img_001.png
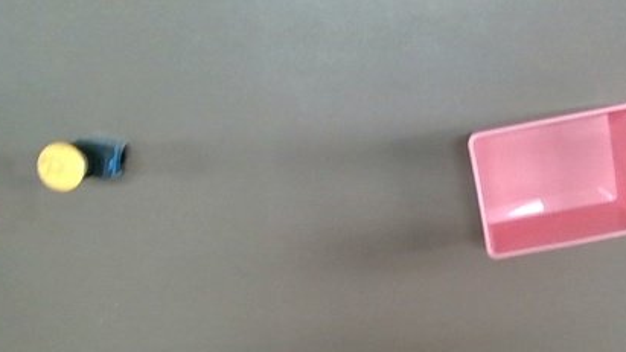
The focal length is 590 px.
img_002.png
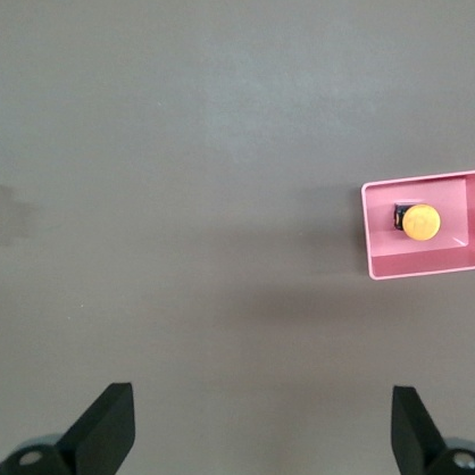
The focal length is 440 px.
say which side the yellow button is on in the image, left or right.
right

